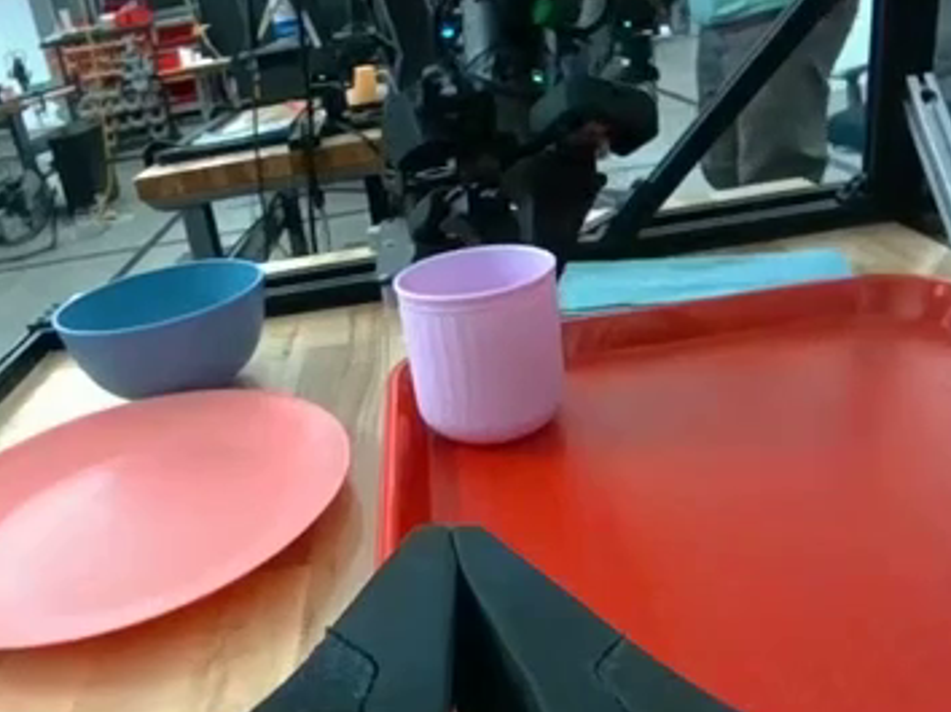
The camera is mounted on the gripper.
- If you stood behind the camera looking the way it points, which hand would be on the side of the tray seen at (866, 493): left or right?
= right
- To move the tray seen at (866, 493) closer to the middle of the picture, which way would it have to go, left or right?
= left
